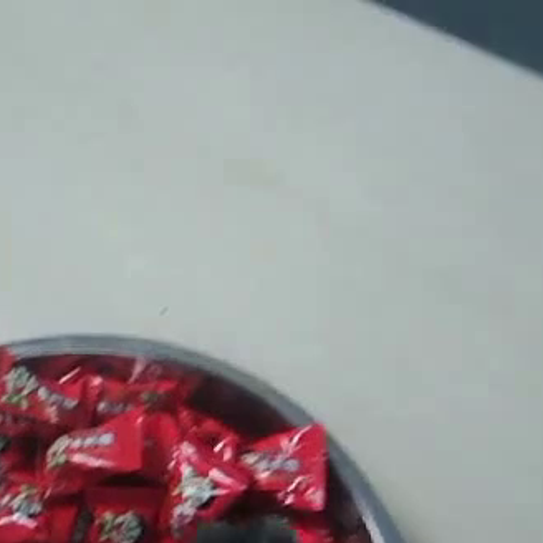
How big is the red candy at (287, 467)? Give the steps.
True size ≈ 2.8 cm
Opposite edges: (245, 467), (325, 467)
Size in pixels = 325 − 245 = 80 px
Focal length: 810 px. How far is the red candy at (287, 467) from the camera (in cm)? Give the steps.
Depth = focal length × true size ÷ size in pixels = 810 × 2.8 ÷ 80 = 28.4 cm
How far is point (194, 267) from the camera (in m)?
0.39
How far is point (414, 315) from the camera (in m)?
0.37
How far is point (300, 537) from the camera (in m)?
0.28
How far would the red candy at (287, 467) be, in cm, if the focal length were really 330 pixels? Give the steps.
Depth = focal length × true size ÷ size in pixels = 330 × 2.8 ÷ 80 = 11.5 cm
